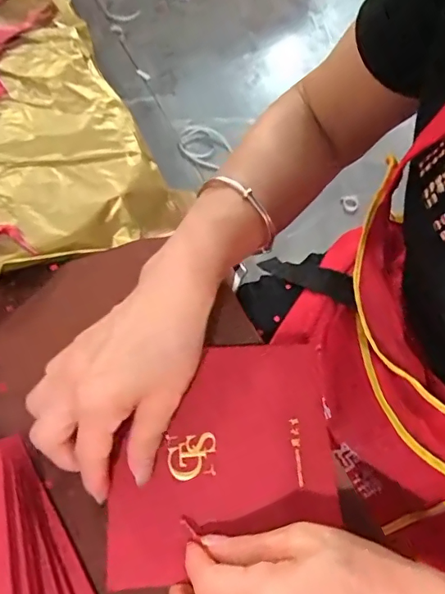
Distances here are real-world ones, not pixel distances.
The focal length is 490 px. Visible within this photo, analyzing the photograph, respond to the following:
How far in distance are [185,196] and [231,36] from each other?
1.013m

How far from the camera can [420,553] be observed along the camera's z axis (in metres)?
0.374

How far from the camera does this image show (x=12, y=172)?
1.317 ft

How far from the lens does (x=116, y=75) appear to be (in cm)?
118.0

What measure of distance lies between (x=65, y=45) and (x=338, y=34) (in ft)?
3.580

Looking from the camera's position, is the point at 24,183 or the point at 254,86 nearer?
the point at 24,183

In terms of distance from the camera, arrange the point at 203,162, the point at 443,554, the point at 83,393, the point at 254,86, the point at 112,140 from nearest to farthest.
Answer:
the point at 83,393 → the point at 443,554 → the point at 112,140 → the point at 203,162 → the point at 254,86

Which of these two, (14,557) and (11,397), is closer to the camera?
(14,557)

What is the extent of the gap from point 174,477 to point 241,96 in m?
1.069

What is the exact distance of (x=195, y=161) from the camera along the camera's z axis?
1071 millimetres

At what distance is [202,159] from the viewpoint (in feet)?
3.529

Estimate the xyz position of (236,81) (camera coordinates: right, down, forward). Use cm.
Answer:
(3.4, -51.4, 120.1)

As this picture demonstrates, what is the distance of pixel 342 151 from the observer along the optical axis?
1.191 ft

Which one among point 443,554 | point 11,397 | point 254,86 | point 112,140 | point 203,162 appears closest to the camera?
point 11,397

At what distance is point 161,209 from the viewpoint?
43.4cm

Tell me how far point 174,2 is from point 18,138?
1.104 meters

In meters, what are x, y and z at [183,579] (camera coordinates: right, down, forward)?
(-0.022, 0.159, 0.273)

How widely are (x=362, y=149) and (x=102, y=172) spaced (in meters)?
0.209

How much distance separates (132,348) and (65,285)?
13.5cm

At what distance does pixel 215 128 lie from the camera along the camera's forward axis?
3.746 ft

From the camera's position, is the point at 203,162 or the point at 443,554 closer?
the point at 443,554

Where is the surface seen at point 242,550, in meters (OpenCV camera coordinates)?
(0.011, 0.132, 0.253)

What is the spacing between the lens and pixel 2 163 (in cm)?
40.2
